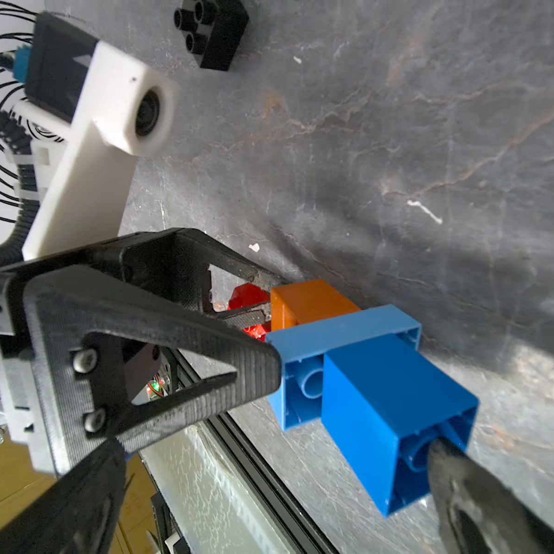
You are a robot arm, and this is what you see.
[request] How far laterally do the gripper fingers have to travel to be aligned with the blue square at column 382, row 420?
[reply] right: 0.029 metres
